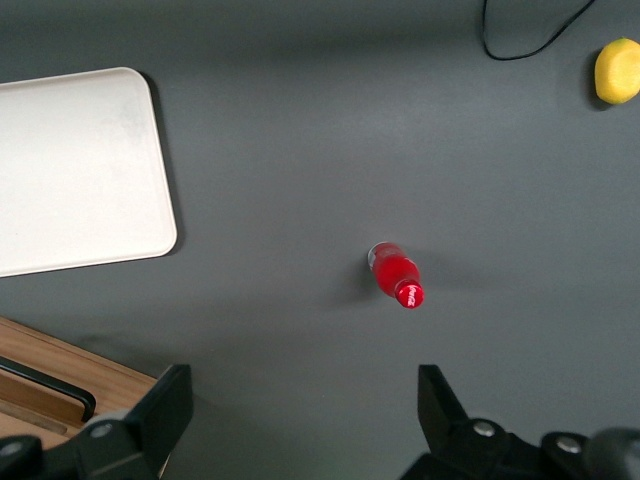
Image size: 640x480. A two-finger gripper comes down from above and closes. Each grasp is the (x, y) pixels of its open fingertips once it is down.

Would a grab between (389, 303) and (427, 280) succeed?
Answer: Yes

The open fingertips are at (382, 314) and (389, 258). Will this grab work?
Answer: No

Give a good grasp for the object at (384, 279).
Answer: [[378, 295], [428, 272]]

